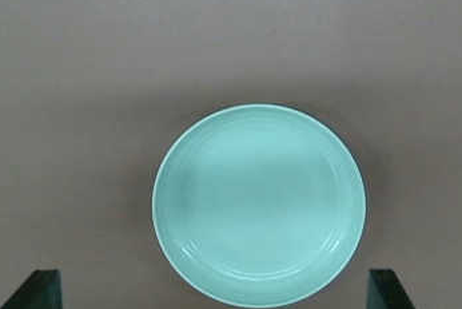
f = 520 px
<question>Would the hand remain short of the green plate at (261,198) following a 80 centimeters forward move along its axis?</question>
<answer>No</answer>
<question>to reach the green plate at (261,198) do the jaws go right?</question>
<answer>Yes</answer>
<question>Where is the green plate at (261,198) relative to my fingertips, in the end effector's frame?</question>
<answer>Right: 2.2 centimeters; down: 7.6 centimeters; forward: 32.7 centimeters</answer>
